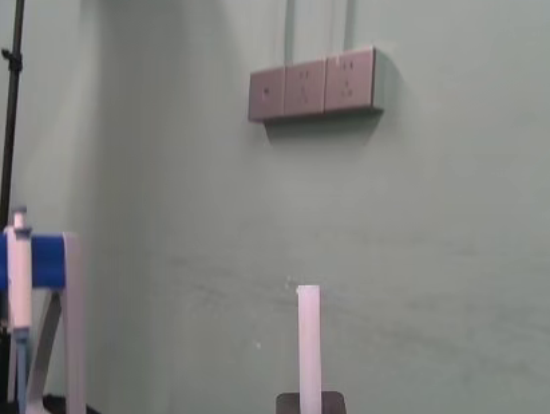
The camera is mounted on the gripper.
Input: I need the depth offset of point <230, 228> relative to point <325, 377>, please. Measure in mm. Return JSON.
Output: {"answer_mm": 188}
Input: Is it point <142, 196> or point <214, 145> that's closer to the camera? Return JSON.
Output: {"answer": "point <214, 145>"}
Input: Find the distance between point <162, 105> and the camera. Measure in mm. Return JSON.
Output: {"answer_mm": 1222}
